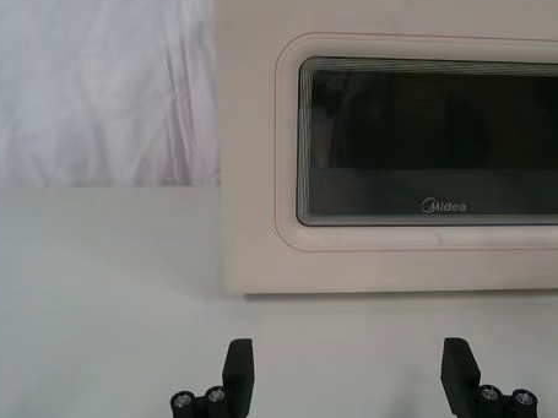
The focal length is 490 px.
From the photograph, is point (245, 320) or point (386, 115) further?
point (245, 320)

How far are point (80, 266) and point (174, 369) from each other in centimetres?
18.2

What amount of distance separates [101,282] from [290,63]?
26.7cm

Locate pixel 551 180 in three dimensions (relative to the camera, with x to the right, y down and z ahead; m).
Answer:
(0.210, -0.021, 0.357)

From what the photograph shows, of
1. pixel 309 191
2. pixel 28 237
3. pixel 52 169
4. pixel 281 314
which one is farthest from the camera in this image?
pixel 52 169

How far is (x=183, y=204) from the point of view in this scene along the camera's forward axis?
59.9 centimetres

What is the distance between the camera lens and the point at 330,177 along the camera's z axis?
35.5 cm

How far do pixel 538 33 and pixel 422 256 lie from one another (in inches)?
7.11

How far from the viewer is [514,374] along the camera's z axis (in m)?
0.32

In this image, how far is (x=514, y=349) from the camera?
1.128 ft

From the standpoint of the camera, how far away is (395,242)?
37.2 cm

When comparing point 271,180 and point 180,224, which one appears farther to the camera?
point 180,224

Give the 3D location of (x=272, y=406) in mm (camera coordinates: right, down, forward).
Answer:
(-3, 125, 312)

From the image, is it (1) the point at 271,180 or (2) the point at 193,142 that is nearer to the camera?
(1) the point at 271,180

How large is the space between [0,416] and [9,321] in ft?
0.33

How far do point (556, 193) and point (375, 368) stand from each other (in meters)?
0.19

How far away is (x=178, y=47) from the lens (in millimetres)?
646

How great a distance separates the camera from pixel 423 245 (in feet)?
1.22

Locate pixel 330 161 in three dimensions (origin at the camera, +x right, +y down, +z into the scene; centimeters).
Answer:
(3.7, -3.5, 34.9)

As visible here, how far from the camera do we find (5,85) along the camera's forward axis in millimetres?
668

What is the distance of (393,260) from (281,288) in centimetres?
9.1

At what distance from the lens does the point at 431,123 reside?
33.7 centimetres

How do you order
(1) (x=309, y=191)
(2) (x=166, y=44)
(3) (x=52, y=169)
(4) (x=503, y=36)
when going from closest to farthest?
(4) (x=503, y=36) < (1) (x=309, y=191) < (2) (x=166, y=44) < (3) (x=52, y=169)
